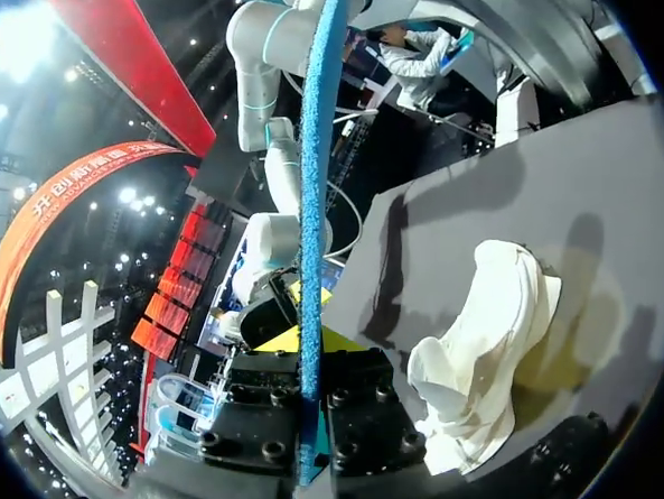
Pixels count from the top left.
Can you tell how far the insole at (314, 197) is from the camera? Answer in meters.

0.07 m

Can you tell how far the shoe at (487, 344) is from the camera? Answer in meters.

0.16 m

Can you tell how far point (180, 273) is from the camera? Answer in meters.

5.13 m

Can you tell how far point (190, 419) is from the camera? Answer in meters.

3.35 m

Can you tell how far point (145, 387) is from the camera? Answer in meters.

3.85 m

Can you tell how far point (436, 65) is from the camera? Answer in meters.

0.87 m

